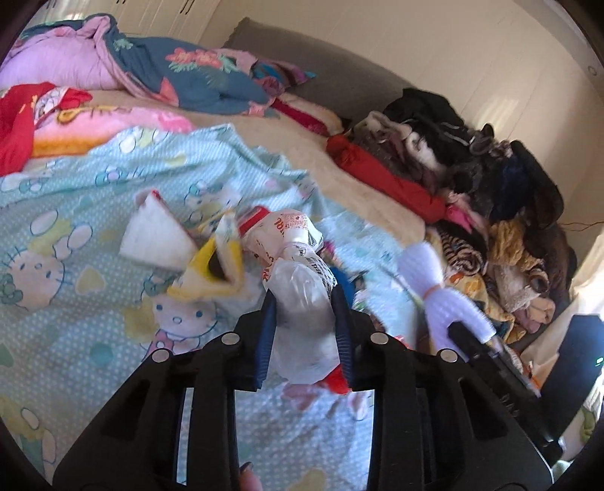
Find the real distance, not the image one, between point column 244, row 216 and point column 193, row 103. 580 millimetres
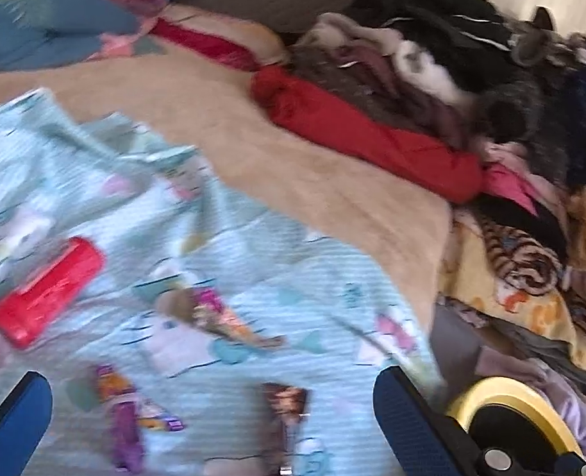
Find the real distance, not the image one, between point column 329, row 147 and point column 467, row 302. 453 millimetres
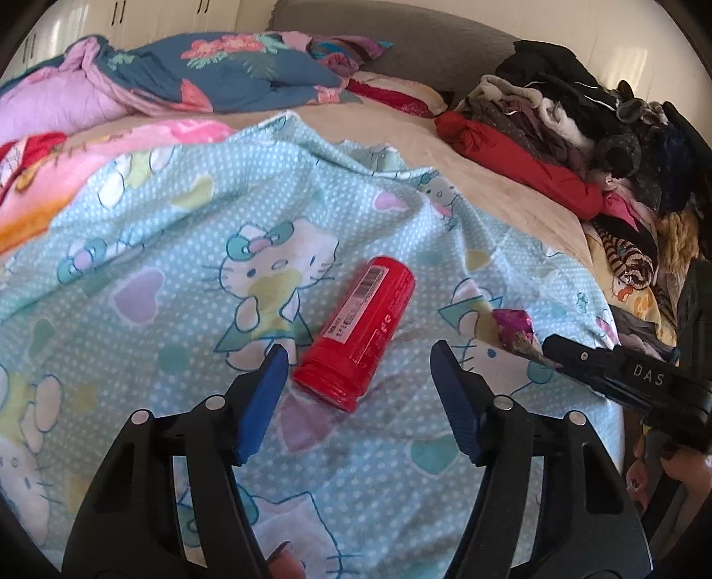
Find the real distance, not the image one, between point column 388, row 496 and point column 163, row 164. 280 millimetres
